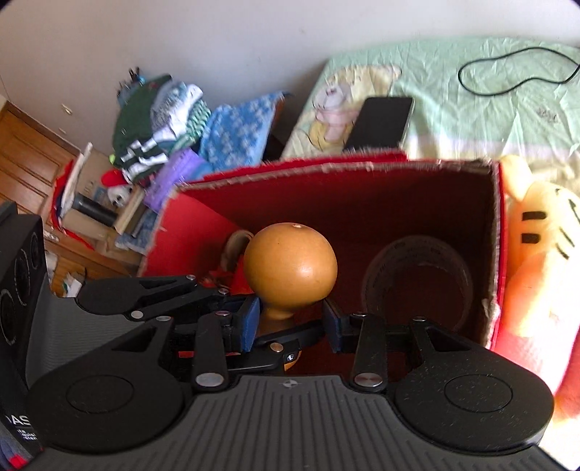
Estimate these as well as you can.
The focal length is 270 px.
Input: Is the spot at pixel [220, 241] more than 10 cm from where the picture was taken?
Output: yep
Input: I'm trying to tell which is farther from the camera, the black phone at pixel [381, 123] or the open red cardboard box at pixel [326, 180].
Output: the black phone
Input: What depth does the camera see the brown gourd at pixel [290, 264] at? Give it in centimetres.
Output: 13.2 cm
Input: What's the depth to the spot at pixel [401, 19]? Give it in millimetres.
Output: 328 mm
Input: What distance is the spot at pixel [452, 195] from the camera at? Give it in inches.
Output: 5.4 in
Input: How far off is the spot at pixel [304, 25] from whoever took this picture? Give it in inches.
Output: 16.3 in
